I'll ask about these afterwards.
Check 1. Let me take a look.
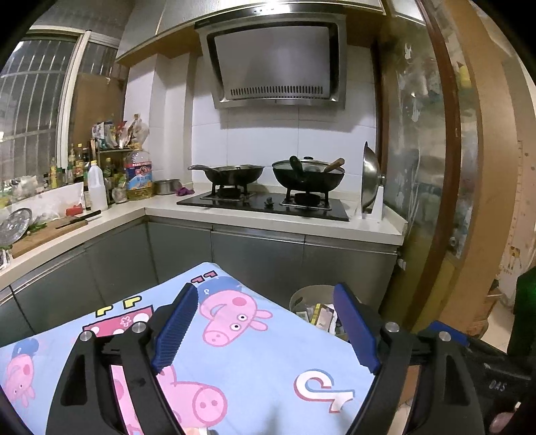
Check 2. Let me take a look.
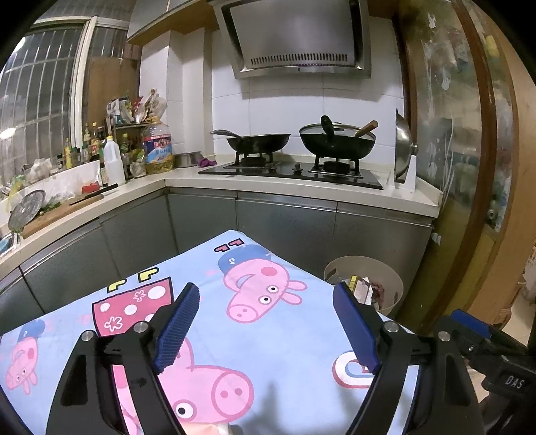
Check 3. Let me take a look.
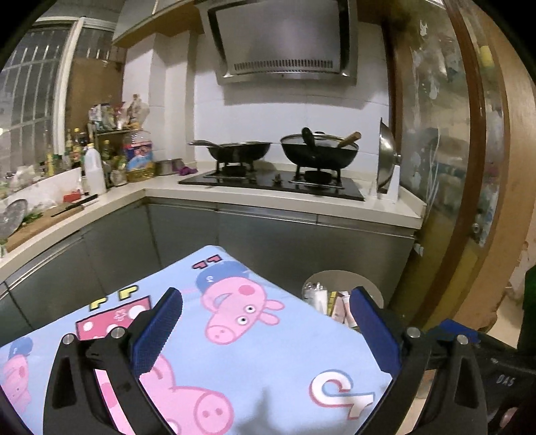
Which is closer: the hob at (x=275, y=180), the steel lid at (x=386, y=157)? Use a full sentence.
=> The hob at (x=275, y=180) and the steel lid at (x=386, y=157) differ in depth, and the closer of them is the steel lid.
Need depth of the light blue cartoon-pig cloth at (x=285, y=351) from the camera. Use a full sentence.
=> Relative to the camera, the light blue cartoon-pig cloth at (x=285, y=351) sits at a depth of 30.7 centimeters.
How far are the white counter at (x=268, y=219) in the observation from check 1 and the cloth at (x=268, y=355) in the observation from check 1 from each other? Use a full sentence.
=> Measured point to point, the white counter at (x=268, y=219) in the observation from check 1 and the cloth at (x=268, y=355) in the observation from check 1 are 49.0 centimeters apart.
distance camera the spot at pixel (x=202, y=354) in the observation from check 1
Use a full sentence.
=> The spot at pixel (x=202, y=354) in the observation from check 1 sits 33.2 centimeters from the camera.
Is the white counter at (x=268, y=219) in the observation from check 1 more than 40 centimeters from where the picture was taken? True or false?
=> True.
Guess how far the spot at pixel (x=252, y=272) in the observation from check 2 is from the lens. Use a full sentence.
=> From where the picture was taken, the spot at pixel (x=252, y=272) in the observation from check 2 is about 44.9 centimeters away.
